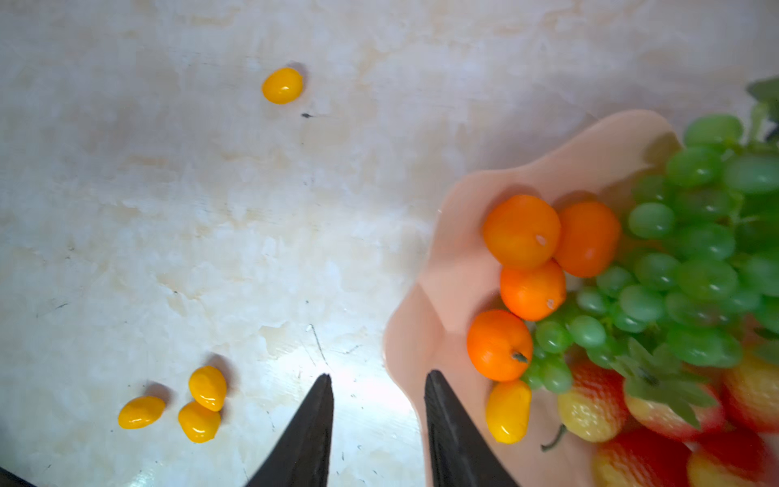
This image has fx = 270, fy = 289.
Would turning the camera left swing it away from or toward the fruit bowl at [629, 143]?
Answer:
away from
If a grasp were aimed at the exact centre of this view, on which side of the gripper would the red strawberry at [639, 460] be, right or left?
Answer:
right
Nudging the red strawberry at [639, 460] sideways with fingers on its right side in the camera's view: toward the gripper or away from the gripper?
Answer:
toward the gripper
